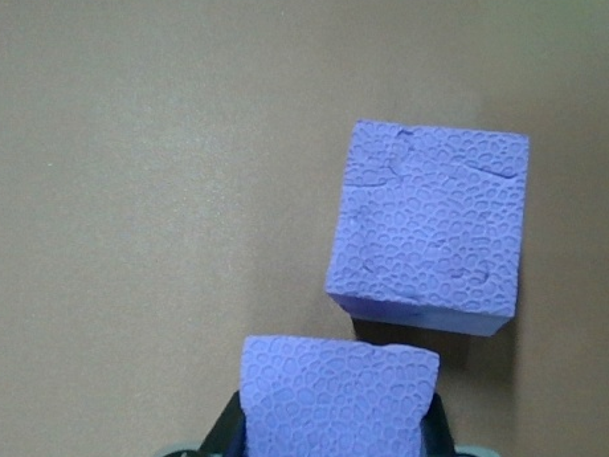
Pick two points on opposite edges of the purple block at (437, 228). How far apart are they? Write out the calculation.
Real size ≈ 5.8 cm
Edge pixels: (339, 220), (521, 236)
Size in pixels = √((521 - 339)² + (236 - 220)²) = 183 px
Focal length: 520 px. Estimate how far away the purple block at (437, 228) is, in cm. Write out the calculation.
Distance = focal length · real size / size in pixels = 520 · 5.8 / 183 = 16.5 cm
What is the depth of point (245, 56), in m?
0.25
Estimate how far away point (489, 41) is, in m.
0.26
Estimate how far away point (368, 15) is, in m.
0.26
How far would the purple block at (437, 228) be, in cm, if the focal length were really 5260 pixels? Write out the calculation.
Distance = focal length · real size / size in pixels = 5260 · 5.8 / 183 = 166.7 cm
